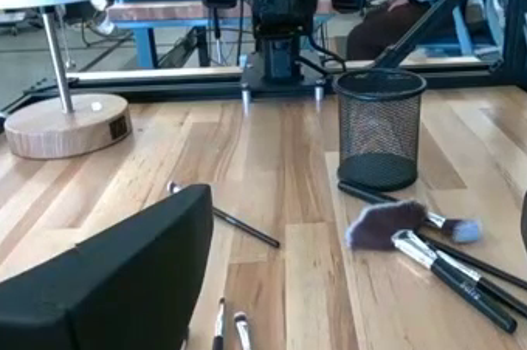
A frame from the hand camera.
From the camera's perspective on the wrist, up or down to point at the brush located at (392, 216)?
down
